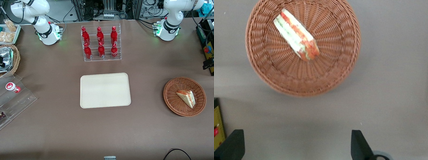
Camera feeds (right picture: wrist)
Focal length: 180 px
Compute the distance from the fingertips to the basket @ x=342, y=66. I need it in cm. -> 35.6 centimeters
